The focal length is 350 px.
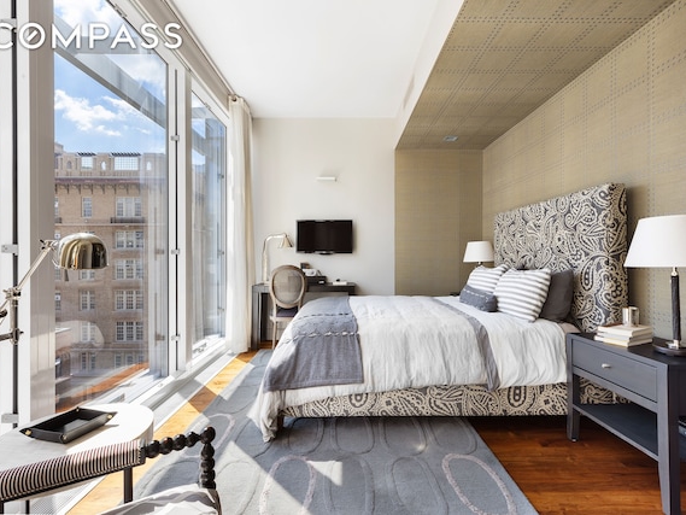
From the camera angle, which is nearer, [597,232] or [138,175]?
[597,232]

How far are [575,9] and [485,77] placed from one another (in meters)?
0.78

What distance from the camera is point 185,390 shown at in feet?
9.57

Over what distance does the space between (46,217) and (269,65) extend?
252 cm

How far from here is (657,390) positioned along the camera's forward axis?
144 cm

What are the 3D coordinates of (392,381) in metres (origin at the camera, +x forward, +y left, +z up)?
(2.06, -0.29, -0.72)

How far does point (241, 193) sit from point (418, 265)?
7.74ft

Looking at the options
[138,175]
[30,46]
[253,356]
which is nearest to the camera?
[30,46]

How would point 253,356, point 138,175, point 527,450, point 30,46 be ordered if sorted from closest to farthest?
point 30,46
point 527,450
point 138,175
point 253,356

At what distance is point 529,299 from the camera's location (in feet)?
7.65

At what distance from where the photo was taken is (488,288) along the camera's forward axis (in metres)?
2.89

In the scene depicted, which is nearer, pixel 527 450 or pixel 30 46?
pixel 30 46

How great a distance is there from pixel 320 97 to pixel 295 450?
11.9ft

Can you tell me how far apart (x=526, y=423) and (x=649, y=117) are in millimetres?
1984

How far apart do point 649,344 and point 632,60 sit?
1.68 m

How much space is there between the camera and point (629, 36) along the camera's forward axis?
6.94ft

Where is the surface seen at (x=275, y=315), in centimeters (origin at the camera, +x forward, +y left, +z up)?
(384, 72, -62)

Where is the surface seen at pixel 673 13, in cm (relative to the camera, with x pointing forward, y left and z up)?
(183, -175, 129)

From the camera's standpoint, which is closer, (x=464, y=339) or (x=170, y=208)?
(x=464, y=339)

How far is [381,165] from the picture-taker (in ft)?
15.3

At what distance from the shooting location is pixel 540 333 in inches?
83.4

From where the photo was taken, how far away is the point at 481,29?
2.09m

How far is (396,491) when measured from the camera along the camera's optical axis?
64.0 inches
